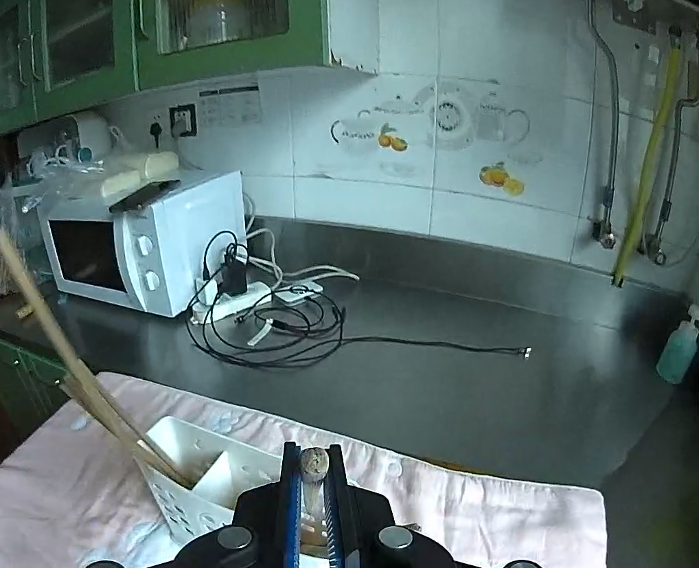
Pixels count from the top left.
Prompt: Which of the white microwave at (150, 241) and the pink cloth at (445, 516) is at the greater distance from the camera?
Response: white microwave

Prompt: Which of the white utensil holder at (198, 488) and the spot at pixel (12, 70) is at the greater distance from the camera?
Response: spot at pixel (12, 70)

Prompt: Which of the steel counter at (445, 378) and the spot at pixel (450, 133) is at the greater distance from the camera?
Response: spot at pixel (450, 133)

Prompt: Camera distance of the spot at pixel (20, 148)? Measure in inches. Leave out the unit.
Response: 39.6

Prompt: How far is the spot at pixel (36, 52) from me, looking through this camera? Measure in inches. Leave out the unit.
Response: 26.5

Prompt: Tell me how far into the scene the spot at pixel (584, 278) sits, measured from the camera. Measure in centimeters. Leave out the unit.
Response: 84.9

